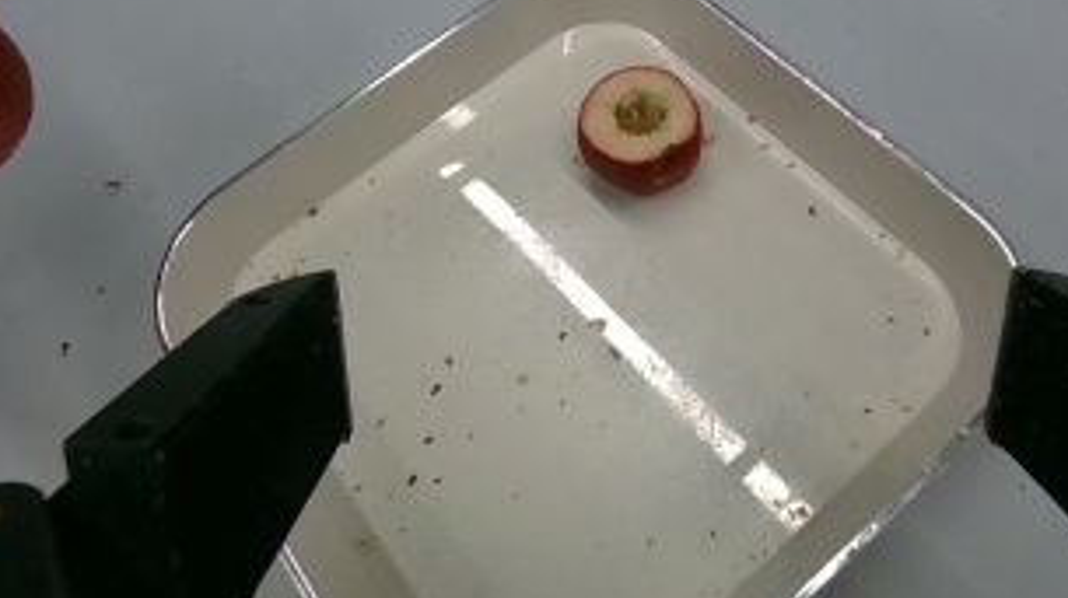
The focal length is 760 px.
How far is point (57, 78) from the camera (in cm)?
22.9
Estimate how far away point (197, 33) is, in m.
0.231
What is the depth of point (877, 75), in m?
0.198
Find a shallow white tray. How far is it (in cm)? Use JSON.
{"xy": [667, 375], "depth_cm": 16.6}
